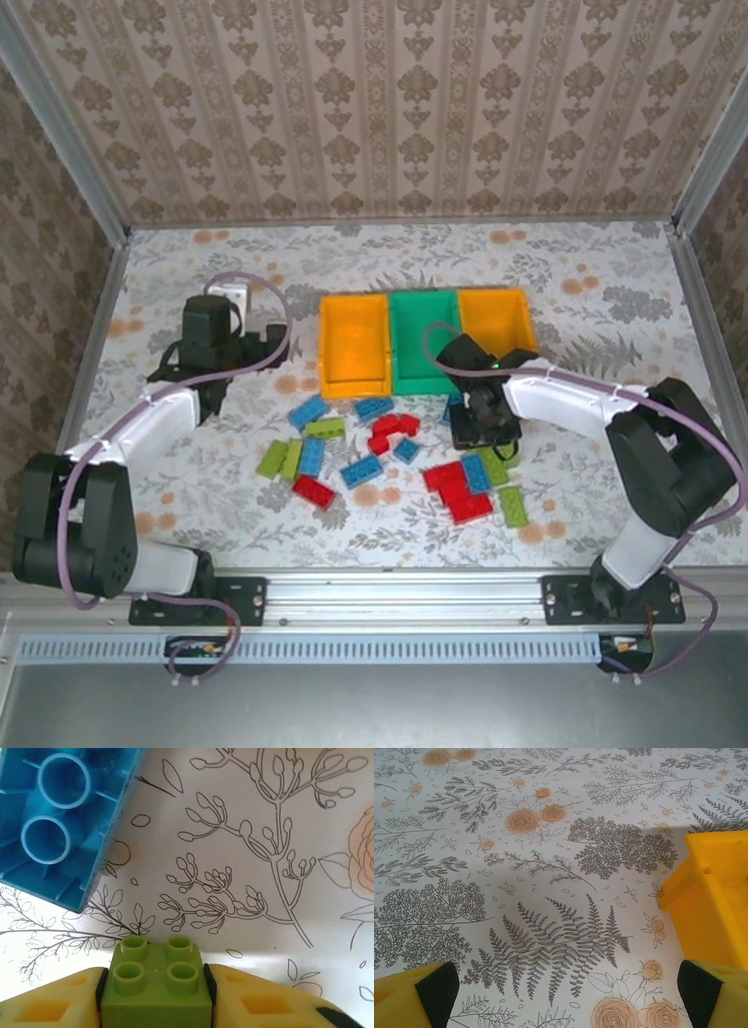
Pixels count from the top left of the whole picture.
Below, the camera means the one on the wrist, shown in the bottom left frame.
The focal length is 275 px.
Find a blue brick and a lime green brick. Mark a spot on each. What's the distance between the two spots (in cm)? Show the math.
Blue brick: at (66, 798), depth ≈ 7.2 cm
Lime green brick: at (157, 1008), depth ≈ 7.5 cm
Difference across the image ≈ 6.2 cm
Depth difference = 7.5 - 7.2 = 0.3 cm
Distance = sqrt(difference across the image^2 + depth difference^2) = sqrt(6.2^2 + 0.3^2) = 6.2 cm
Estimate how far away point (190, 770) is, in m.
0.09
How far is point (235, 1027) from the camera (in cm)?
6.1
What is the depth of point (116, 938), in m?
0.10
